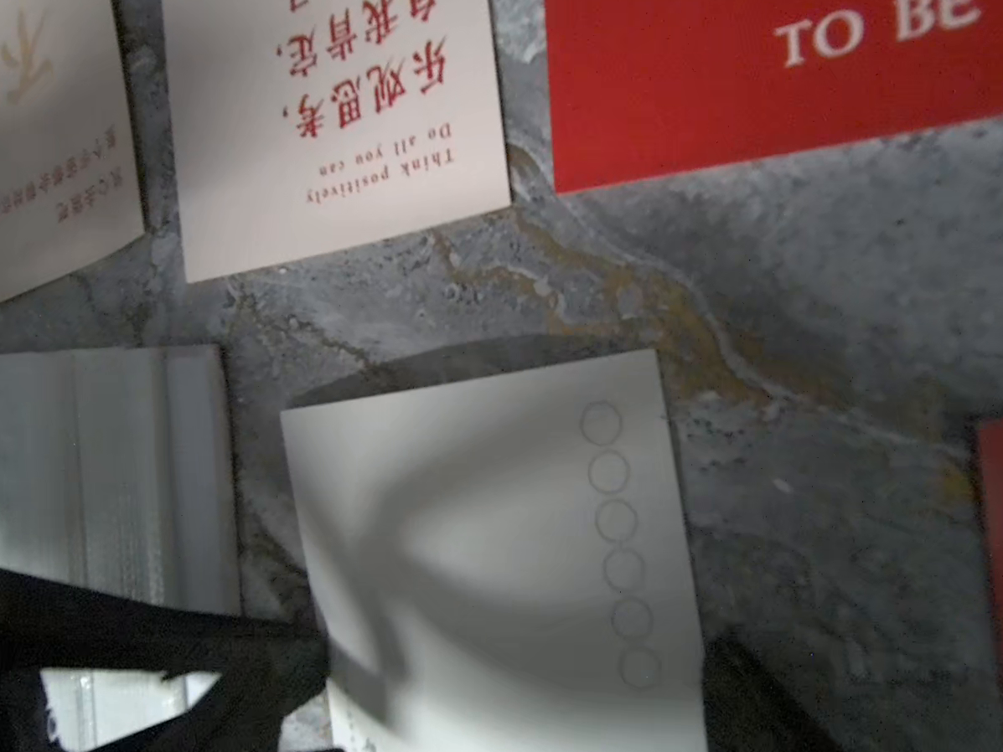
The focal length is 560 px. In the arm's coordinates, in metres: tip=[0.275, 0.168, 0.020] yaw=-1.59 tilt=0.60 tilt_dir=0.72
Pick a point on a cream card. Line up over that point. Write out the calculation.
Cream card: pixel (328, 24)
Going straight down, the gripper lands at: (532, 635)
Error right in the image ≈ -0.047 m
Error up in the image ≈ 0.116 m
Image right, in the arm's axes = (cos(yaw), sin(yaw)) = (cos(-1.59), sin(-1.59)) = (-0.019, -1.000)
Image up, in the arm's axes = (-sin(yaw), cos(yaw)) = (1.000, -0.019)
Move = error right × image right + error up × image up = -0.047 × (-0.019, -1.000) + 0.116 × (1.000, -0.019) = (0.117, 0.045) m
Target = tip + move = (0.275, 0.168) + (0.117, 0.045) = (0.392, 0.213) m
Distance to move = √(0.117² + 0.045²) = 0.125 m
Already lined up (within 0.02 m)? 0.125 ≥ 0.02, so no
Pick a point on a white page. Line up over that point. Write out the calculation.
White page: pixel (495, 541)
Going straight down, the gripper lands at: (532, 635)
Error right in the image ≈ -0.007 m
Error up in the image ≈ 0.016 m
Image right, in the arm's axes = (cos(yaw), sin(yaw)) = (cos(-1.59), sin(-1.59)) = (-0.019, -1.000)
Image up, in the arm's axes = (-sin(yaw), cos(yaw)) = (1.000, -0.019)
Move = error right × image right + error up × image up = -0.007 × (-0.019, -1.000) + 0.016 × (1.000, -0.019) = (0.016, 0.007) m
Target = tip + move = (0.275, 0.168) + (0.016, 0.007) = (0.291, 0.175) m
Distance to move = √(0.016² + 0.007²) = 0.017 m
Already lined up (within 0.02 m)? 0.017 < 0.02, so yes
